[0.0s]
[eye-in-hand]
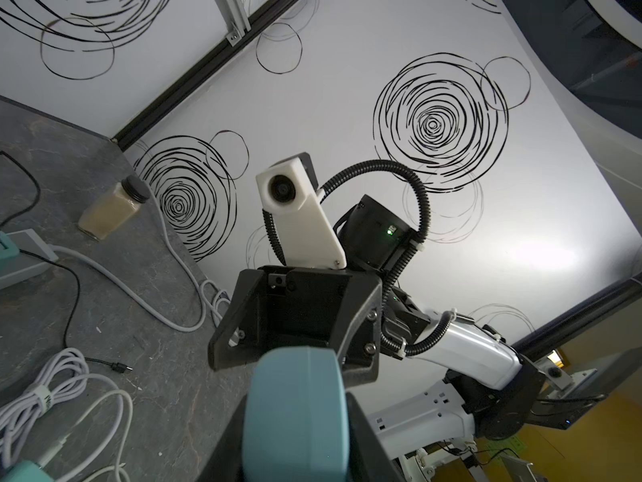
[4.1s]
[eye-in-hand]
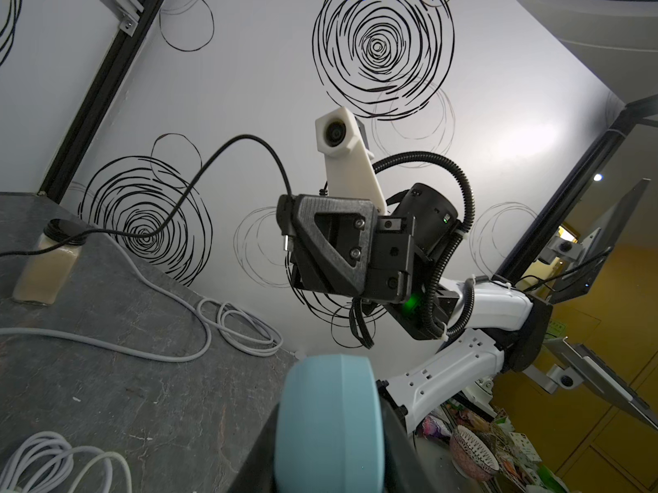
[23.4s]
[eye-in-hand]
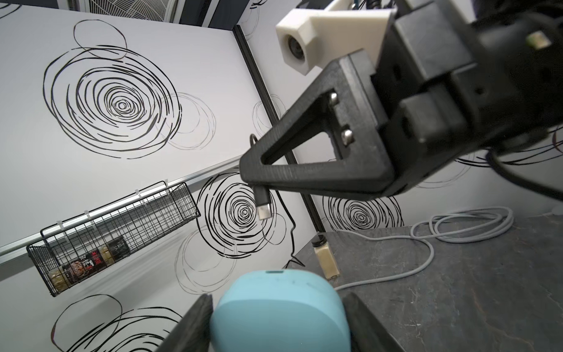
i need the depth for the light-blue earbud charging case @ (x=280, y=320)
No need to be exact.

73 millimeters.

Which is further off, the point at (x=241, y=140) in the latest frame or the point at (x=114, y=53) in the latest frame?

The point at (x=241, y=140) in the latest frame.

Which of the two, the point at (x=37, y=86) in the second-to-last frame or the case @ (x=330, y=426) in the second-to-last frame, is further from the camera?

The point at (x=37, y=86) in the second-to-last frame.

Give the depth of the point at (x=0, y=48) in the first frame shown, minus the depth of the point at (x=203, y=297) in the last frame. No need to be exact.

278 millimeters.

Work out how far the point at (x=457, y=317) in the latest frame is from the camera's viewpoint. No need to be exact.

330 millimeters.

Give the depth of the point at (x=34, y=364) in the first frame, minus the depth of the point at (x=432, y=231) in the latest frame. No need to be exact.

-310 millimeters.

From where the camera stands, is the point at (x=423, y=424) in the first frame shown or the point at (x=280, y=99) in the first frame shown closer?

The point at (x=423, y=424) in the first frame shown.

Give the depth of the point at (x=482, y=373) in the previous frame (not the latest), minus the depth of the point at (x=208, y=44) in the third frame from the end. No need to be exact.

-190 millimeters.

